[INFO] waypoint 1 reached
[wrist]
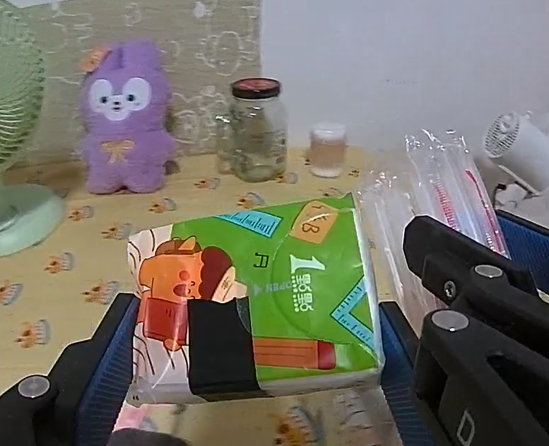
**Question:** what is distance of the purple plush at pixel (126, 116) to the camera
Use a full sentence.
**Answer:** The purple plush at pixel (126, 116) is at a depth of 56.7cm.

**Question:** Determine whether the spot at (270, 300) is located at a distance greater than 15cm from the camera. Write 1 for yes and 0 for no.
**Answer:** 0

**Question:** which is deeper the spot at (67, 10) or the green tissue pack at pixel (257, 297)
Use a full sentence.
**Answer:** Checking the spot at (67, 10) against the green tissue pack at pixel (257, 297), the farther from the camera turns out to be the spot at (67, 10).

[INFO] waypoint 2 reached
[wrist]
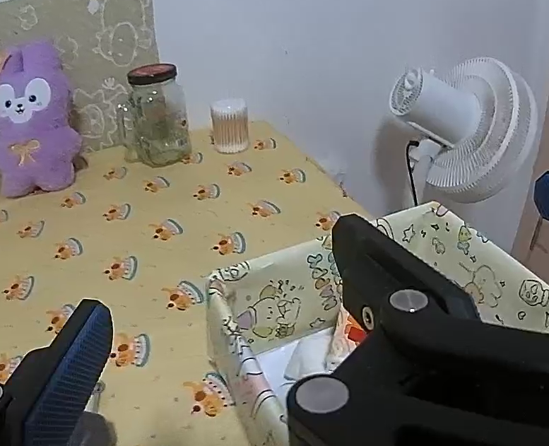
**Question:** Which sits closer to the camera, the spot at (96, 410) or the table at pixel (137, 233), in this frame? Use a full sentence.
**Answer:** Checking the spot at (96, 410) against the table at pixel (137, 233), the one with less depth is the spot at (96, 410).

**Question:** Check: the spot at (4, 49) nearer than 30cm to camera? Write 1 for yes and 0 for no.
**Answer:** 0

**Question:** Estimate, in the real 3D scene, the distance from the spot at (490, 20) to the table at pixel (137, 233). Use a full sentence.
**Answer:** Between the spot at (490, 20) and the table at pixel (137, 233), the distance is 92.1cm.

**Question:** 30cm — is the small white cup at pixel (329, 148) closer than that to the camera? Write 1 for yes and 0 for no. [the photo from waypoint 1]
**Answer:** 0

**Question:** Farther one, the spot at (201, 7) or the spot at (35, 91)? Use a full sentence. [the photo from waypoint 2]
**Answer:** Of the two, the spot at (201, 7) and the spot at (35, 91), the farther is the spot at (201, 7).

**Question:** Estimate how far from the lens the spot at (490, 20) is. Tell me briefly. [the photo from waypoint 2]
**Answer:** The spot at (490, 20) is at a depth of 87.1cm.

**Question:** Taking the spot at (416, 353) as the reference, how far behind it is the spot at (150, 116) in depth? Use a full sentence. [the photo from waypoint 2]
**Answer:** The additional distance from the camera to the spot at (150, 116), beyond the spot at (416, 353), is 52.1cm.

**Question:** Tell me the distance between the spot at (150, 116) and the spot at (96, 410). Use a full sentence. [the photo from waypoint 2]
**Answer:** Going straight from the spot at (150, 116) to the spot at (96, 410) covers 42.2cm.

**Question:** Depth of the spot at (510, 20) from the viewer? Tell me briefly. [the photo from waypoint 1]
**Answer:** The spot at (510, 20) is at a depth of 70.3cm.

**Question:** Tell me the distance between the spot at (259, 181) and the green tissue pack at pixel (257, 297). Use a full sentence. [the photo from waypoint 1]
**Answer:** The estimated distance from the green tissue pack at pixel (257, 297) to the spot at (259, 181) is 54.2cm.

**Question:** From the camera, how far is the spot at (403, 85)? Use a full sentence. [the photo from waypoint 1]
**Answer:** The distance between the lens and the spot at (403, 85) is 73.4cm.

